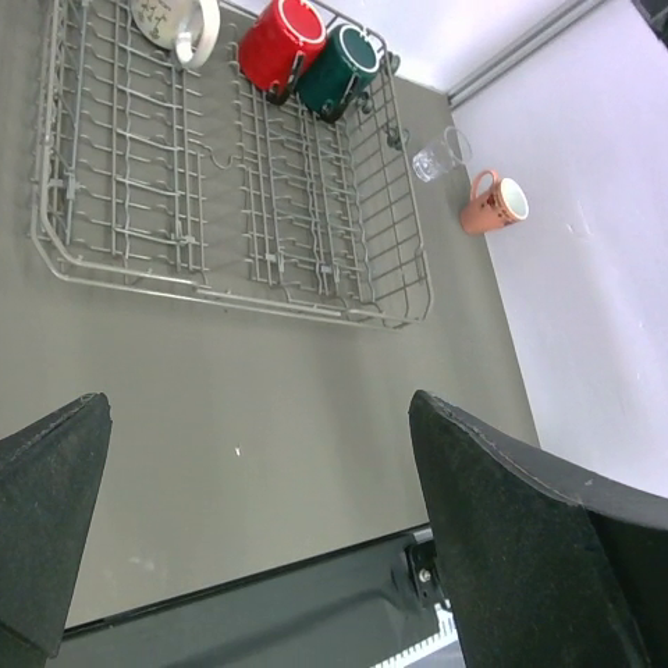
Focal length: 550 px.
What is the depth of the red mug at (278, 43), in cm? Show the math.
Real size ≈ 8.5 cm
Opposite edges: (253, 25), (310, 66)
Size in the image = √((310 − 253)² + (66 − 25)²) = 70 px
Distance from the camera = focal length × real size ÷ size in the image = 550 × 8.5 ÷ 70 = 66.8 cm
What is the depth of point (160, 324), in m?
0.547
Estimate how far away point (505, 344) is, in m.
0.883
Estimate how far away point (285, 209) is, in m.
0.683
